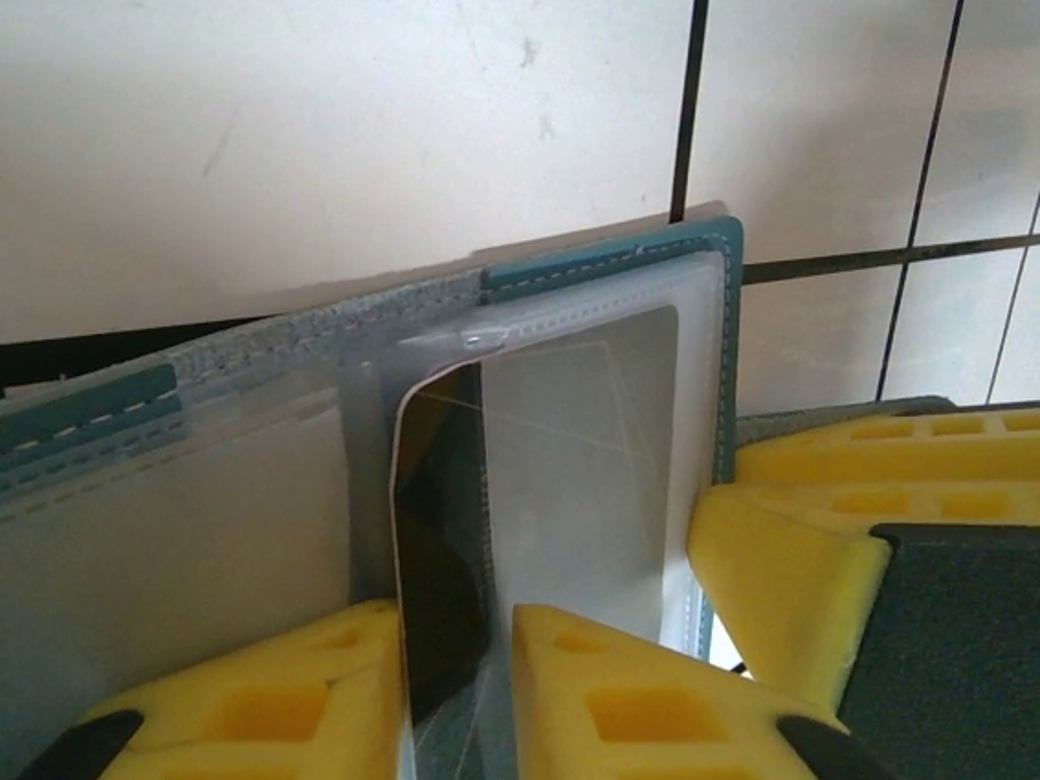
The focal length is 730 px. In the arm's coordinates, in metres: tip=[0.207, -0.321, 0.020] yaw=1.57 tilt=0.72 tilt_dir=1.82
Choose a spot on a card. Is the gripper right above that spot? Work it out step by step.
Card: at (439, 555)
Where the gripper would land: (442, 624)
Offset right in the image ≈ 0.000 m
Offset up in the image ≈ 0.010 m
Image right, in the arm's axes = (cos(yaw), sin(yaw)) = (cos(1.57), sin(1.57)) = (0.001, 1.000)
Image up, in the arm's axes = (-sin(yaw), cos(yaw)) = (-1.000, 0.001)
Move = offset right × image right + offset up × image up = 0.000 × (0.001, 1.000) + 0.010 × (-1.000, 0.001) = (-0.010, 0.000) m
Target = tip + move = (0.207, -0.321) + (-0.010, 0.000) = (0.197, -0.321) m
Distance to move = √((-0.010)² + 0.000²) = 0.010 m
Lined up (within 0.02 m)? 0.010 < 0.02, so yes
